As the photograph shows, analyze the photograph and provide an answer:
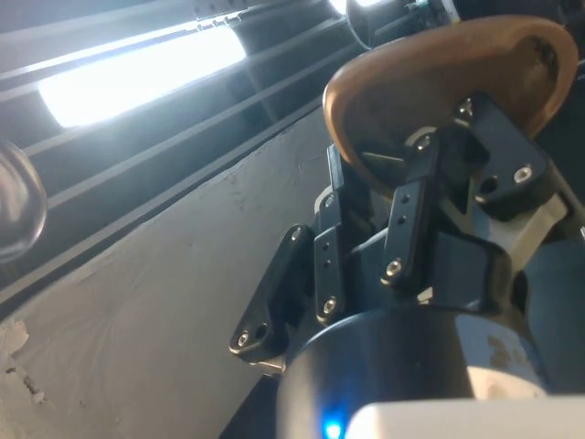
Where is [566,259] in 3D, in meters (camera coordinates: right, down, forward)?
(1.019, 0.113, 2.104)

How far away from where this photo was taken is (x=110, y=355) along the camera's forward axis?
1.710 meters

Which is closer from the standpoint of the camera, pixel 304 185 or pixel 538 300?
pixel 538 300

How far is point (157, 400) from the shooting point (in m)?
1.793

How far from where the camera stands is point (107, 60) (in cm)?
202.9

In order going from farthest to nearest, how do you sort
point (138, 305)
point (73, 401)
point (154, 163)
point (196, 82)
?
point (196, 82) > point (154, 163) > point (138, 305) > point (73, 401)

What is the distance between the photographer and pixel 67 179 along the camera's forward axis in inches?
71.54

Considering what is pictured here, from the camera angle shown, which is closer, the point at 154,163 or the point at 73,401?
the point at 73,401

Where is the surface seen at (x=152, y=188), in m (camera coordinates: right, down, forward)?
(-0.526, -0.149, 2.056)

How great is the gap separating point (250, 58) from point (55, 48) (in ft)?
3.346

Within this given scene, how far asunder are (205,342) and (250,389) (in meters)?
0.274

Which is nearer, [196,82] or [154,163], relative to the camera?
[154,163]

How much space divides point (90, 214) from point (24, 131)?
1.058 ft

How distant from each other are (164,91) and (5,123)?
66.5 centimetres

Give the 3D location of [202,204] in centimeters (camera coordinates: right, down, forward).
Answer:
(-35.8, -9.6, 215.8)

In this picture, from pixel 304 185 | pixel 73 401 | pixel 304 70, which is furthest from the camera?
pixel 304 70

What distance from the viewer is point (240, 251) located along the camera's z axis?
224.5cm

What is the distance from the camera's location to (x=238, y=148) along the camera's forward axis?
2.434 metres

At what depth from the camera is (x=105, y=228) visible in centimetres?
185.0

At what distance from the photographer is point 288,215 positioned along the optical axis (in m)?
2.536

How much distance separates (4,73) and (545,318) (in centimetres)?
189.7

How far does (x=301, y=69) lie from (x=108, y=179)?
1444 millimetres

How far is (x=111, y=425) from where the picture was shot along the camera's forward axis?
5.435 feet
